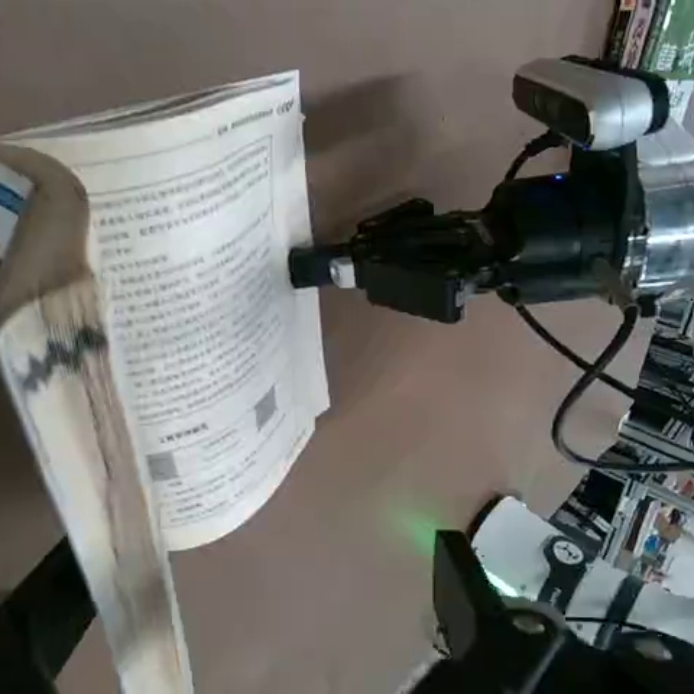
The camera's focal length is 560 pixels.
### How much up-down offset separates the standing pages located at <99, 493> from the TCP's approach line in the tool frame? Answer in cm. Tell me briefly.
That's 3.0 centimetres up, gripper frame.

### Horizontal alignment with the standing pages located at <99, 493> requires moving which way, left or right? Tell me briefly.
Left, as far as I can tell.

